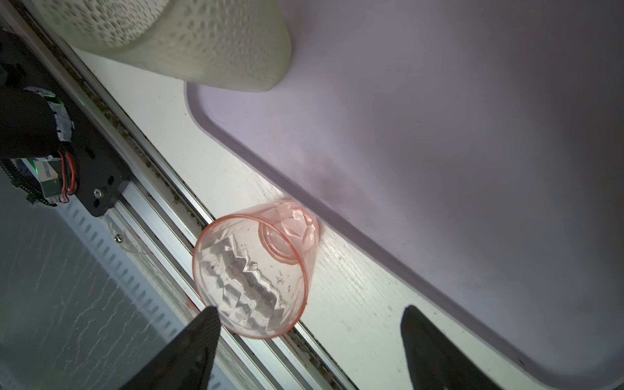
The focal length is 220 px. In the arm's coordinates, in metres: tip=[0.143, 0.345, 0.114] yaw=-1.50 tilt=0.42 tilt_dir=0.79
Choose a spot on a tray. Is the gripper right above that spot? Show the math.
Tray: pixel (473, 135)
Spot straight below the gripper: (341, 235)
Gap right in the image ~ 0.090 m
Gap up in the image ~ 0.077 m
Image right, in the arm's axes = (cos(yaw), sin(yaw)) = (cos(-1.50), sin(-1.50)) = (0.071, -0.997)
Image up, in the arm's axes = (-sin(yaw), cos(yaw)) = (0.997, 0.071)
Move = gap right * image right + gap up * image up = 0.090 * (0.071, -0.997) + 0.077 * (0.997, 0.071) = (0.083, -0.084) m
Target = tip + move = (0.143, 0.345) + (0.083, -0.084) = (0.226, 0.261) m
Length of the move = sqrt(0.083**2 + (-0.084)**2) = 0.118 m
Lined up (within 0.02 m)? 0.118 >= 0.02, so no
